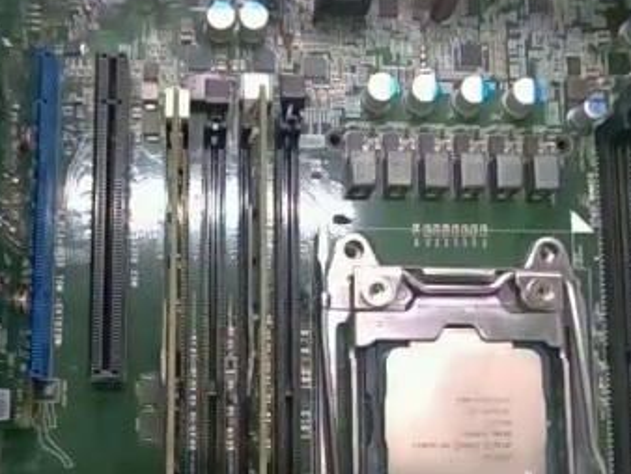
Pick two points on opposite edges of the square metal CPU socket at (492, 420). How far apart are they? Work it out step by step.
True span ~ 7.4 cm
Edges: (321, 424), (592, 419)
Apparent span = sqrt((592 - 321)**2 + (424 - 419)**2) = 271 px
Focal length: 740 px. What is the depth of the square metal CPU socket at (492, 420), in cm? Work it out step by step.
Depth = focal length * true span / apparent span = 740 * 7.4 / 271 = 20.2 cm
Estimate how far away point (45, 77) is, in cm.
20.3
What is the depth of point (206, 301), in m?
0.203
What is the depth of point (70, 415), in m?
0.201
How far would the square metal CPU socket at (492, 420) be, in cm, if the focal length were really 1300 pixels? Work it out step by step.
Depth = focal length * true span / apparent span = 1300 * 7.4 / 271 = 35.5 cm
